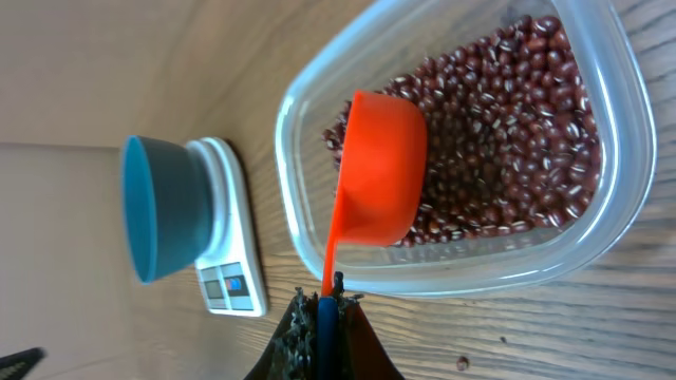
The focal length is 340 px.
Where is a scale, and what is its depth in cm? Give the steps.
Pixel: (226, 265)
Edge pixels: (204, 138), (236, 315)
Apparent size = √((236 − 204)² + (315 − 138)²) = 180 px
Physical size ≈ 21.1 cm
Depth = focal length × physical size ÷ apparent size = 340 × 21.1 ÷ 180 = 39.9 cm
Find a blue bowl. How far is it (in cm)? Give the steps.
Pixel: (165, 181)
Edge pixels: (162, 141), (172, 273)
Apparent size = √((172 − 162)² + (273 − 141)²) = 132 px
Physical size ≈ 13.8 cm
Depth = focal length × physical size ÷ apparent size = 340 × 13.8 ÷ 132 = 35.5 cm
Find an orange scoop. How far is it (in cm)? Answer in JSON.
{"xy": [381, 177], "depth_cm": 12.8}
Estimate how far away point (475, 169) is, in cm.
16.5
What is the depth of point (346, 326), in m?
0.072
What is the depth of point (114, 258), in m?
1.033
